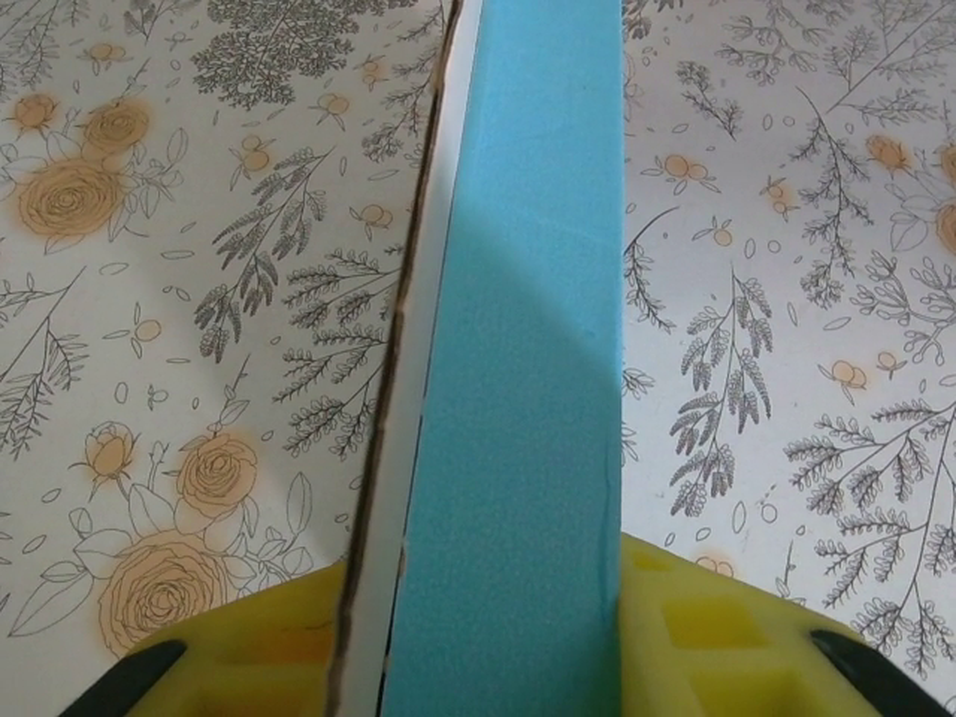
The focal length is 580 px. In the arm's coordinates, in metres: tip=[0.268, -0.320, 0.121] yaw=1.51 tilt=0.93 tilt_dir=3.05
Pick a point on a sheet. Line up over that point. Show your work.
Sheet: at (787, 459)
Spot straight below the gripper: (494, 572)
Offset right in the image: about 0.114 m
Offset up in the image: about 0.051 m
Image right, in the arm's axes = (cos(yaw), sin(yaw)) = (cos(1.51), sin(1.51)) = (0.061, 0.998)
Image up, in the arm's axes = (-sin(yaw), cos(yaw)) = (-0.998, 0.061)
Move = offset right * image right + offset up * image up = 0.114 * (0.061, 0.998) + 0.051 * (-0.998, 0.061) = (-0.044, 0.117) m
New position = tip + move = (0.268, -0.320) + (-0.044, 0.117) = (0.224, -0.203) m
Length of the move = sqrt((-0.044)^2 + 0.117^2) = 0.125 m
Already lined up (within 0.02 m)? 0.125 >= 0.02, so no
